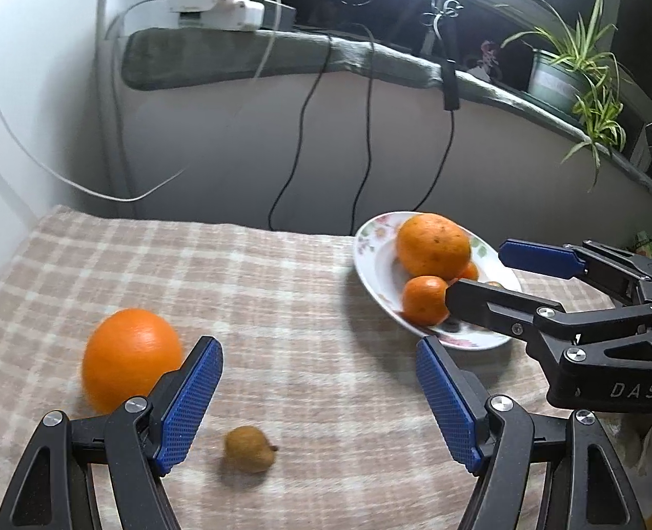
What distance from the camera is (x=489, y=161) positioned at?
42.6 centimetres

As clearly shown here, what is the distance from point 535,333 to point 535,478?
17.5cm

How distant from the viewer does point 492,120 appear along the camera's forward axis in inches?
14.98

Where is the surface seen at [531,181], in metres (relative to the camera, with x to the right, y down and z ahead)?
(0.358, -0.142, 0.448)

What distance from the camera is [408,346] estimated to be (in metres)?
0.246

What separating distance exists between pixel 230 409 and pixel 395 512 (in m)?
0.124

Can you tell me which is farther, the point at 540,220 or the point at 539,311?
the point at 540,220

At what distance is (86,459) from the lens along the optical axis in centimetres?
5.4

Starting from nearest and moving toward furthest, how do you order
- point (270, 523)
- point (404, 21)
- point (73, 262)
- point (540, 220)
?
point (270, 523) → point (73, 262) → point (404, 21) → point (540, 220)

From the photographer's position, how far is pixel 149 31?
277 mm

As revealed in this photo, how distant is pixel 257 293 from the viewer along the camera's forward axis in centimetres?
25.8

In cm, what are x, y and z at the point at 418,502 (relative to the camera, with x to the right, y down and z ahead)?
(5.8, 14.9, 15.1)

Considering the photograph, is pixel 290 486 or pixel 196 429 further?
pixel 290 486

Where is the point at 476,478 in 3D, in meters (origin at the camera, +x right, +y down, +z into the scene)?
(0.105, 0.149, 0.164)

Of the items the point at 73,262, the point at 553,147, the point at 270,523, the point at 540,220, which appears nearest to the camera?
the point at 270,523

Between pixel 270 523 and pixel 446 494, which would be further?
pixel 446 494

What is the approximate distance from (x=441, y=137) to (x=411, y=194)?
99mm

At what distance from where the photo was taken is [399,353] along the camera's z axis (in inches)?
9.43

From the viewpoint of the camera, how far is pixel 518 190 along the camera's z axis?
1.511 feet

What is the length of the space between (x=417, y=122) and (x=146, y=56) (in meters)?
0.377

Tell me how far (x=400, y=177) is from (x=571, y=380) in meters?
0.409

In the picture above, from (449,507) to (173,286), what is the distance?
269 mm

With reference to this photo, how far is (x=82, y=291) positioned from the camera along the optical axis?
0.215 m
